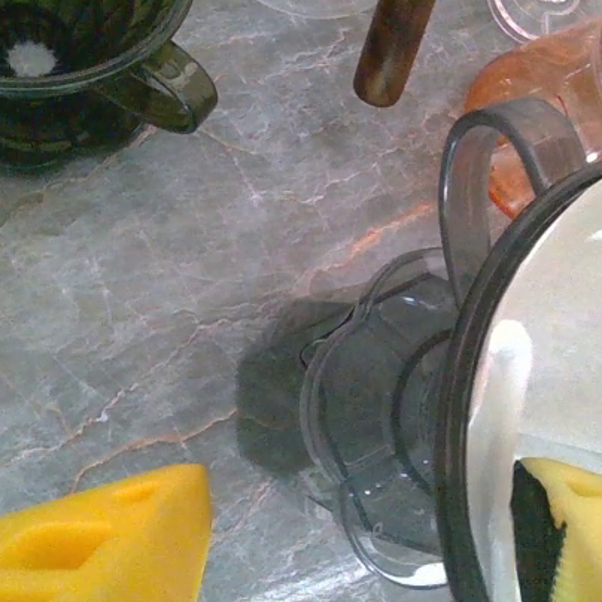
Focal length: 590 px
Discarding the one that sits higher in the picture, which of the dark green dripper or the white coffee filter is kept?
1) the dark green dripper
2) the white coffee filter
2
A gripper heading camera-right to come level with the dark green dripper halts here. Which error is this, overshot or stopped short?
1) stopped short
2) overshot
2
If the white coffee filter is nudged a bit to the right in the camera view, does the horizontal gap between it and the dark green dripper shrink?
1) no
2) yes
1
Sideways bump of the white coffee filter with the gripper: trailing edge is left or right, camera view?
1) left
2) right
1
A robot ignoring depth compares the image sizes of the dark green dripper and the white coffee filter. Would it underestimate or overestimate the true size of the dark green dripper relative to the white coffee filter?
1) underestimate
2) overestimate
1
